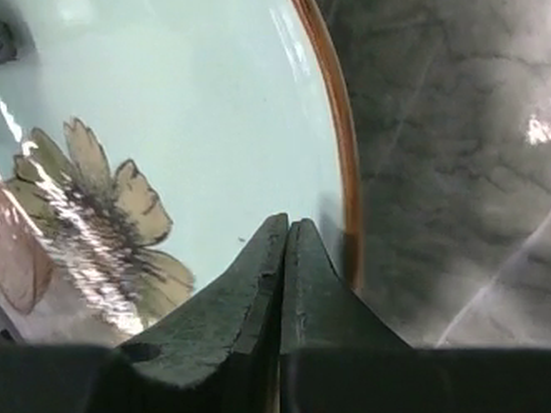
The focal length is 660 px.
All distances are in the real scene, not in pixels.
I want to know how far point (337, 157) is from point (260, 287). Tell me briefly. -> Estimated: 3.7 centimetres.
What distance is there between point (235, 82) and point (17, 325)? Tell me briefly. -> approx 41.4 centimetres
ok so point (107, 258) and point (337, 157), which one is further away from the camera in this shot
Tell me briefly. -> Point (107, 258), I'd say.
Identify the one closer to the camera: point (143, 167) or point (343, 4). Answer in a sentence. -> That's point (343, 4).
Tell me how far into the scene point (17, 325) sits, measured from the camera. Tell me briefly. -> Around 51.1 centimetres.
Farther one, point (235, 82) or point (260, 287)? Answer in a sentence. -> The more distant is point (235, 82).
